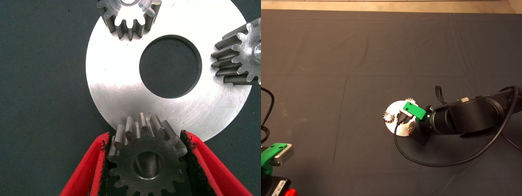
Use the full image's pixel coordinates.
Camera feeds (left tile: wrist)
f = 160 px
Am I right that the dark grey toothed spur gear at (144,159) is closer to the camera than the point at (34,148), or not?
yep
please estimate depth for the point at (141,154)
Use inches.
~3.5in
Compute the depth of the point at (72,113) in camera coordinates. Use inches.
~5.3in
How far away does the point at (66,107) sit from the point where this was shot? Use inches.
~5.3in
